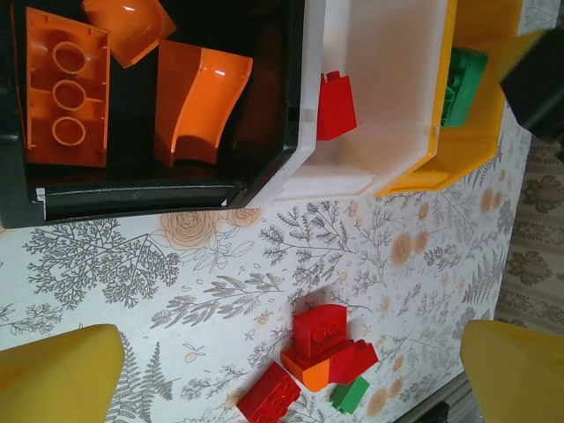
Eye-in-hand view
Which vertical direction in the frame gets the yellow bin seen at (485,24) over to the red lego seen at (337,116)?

down

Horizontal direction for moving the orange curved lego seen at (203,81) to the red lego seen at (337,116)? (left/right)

right

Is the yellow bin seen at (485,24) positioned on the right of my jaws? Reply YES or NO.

YES

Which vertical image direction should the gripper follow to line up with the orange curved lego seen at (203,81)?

up

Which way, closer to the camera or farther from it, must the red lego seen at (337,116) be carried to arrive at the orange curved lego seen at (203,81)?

closer

